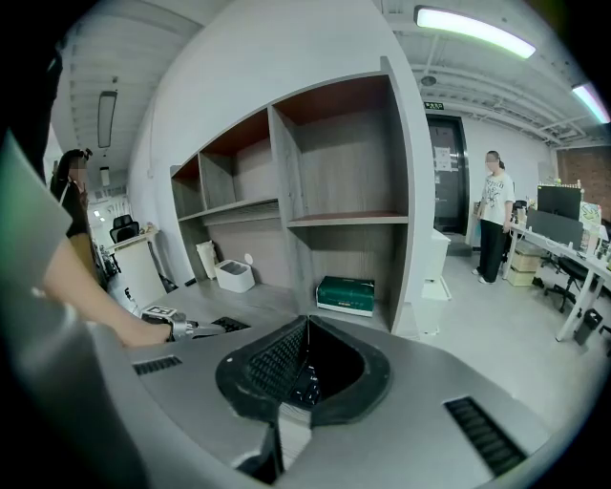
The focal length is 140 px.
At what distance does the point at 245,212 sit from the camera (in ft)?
1.694

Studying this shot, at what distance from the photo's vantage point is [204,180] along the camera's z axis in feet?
1.329

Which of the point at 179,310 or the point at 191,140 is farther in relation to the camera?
the point at 191,140

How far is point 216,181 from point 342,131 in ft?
1.452

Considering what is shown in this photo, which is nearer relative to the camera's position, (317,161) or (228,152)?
(317,161)

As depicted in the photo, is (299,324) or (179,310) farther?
(179,310)

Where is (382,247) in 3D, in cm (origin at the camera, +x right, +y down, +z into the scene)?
(20.8, 1.0, 37.0)

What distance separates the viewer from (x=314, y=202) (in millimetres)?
409

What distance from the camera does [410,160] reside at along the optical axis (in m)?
0.185

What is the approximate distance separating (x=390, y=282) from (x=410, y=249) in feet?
0.618

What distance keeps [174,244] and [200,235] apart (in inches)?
27.30

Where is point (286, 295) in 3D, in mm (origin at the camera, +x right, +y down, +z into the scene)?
(-73, 189, 510)

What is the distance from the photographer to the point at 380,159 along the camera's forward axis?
30.4 centimetres

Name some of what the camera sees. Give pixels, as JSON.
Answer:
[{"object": "person", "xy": [495, 215]}, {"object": "keys", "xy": [305, 383]}]

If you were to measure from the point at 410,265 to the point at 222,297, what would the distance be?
63.5 cm

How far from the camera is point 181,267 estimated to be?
1.071 m

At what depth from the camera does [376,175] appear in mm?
321

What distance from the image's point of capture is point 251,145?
43.3cm
